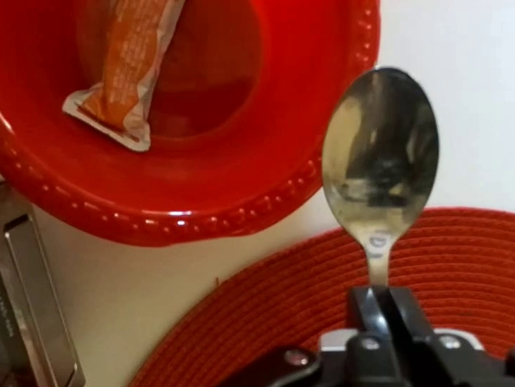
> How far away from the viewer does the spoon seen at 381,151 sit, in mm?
165 millimetres
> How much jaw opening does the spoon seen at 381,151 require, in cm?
3.7 centimetres
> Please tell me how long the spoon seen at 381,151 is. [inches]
2.1 inches
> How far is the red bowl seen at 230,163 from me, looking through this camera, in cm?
21.6 centimetres
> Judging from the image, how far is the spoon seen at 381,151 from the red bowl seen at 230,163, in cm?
7.4 centimetres
